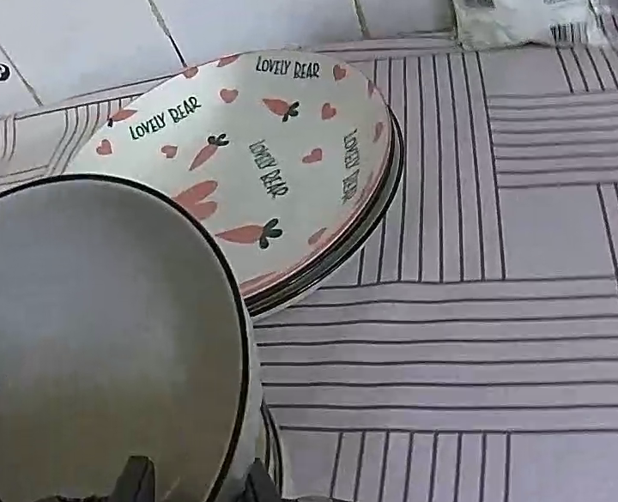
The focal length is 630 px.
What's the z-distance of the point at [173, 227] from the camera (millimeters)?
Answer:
147mm.
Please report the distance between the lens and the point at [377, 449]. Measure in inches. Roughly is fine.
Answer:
10in.
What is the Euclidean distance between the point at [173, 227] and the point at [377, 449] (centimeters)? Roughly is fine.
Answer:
15cm.
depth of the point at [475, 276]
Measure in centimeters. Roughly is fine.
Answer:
30cm.
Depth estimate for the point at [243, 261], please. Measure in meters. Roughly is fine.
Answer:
0.32m.
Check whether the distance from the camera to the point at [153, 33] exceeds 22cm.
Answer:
Yep.
